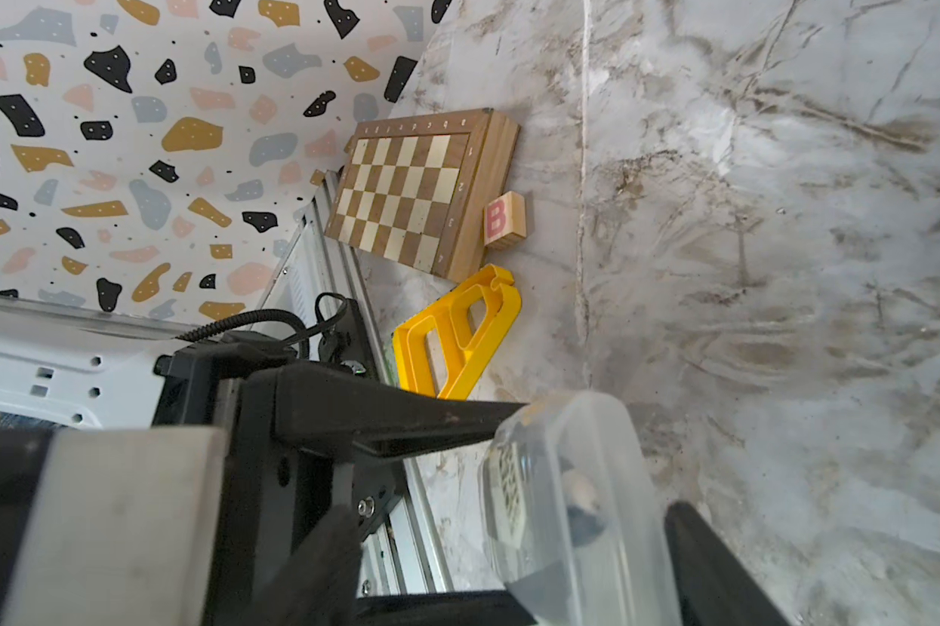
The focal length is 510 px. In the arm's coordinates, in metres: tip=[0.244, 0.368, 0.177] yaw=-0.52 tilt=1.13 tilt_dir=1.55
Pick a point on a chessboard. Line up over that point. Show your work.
Chessboard: pixel (423, 177)
Where the gripper would land: (806, 524)
Gap right in the picture ≈ -0.225 m
Gap up in the picture ≈ 0.230 m
Picture right, in the arm's axes = (cos(yaw), sin(yaw)) = (cos(-0.52), sin(-0.52)) = (0.868, -0.497)
Picture up, in the arm's axes = (-sin(yaw), cos(yaw)) = (0.497, 0.868)
Move = gap right × picture right + gap up × picture up = -0.225 × (0.868, -0.497) + 0.230 × (0.497, 0.868) = (-0.081, 0.311) m
New position = tip + move = (0.244, 0.368) + (-0.081, 0.311) = (0.163, 0.679) m
Distance to move = √((-0.081)² + 0.311²) = 0.321 m
Lined up before moving (within 0.02 m)? 0.321 ≥ 0.02, so no
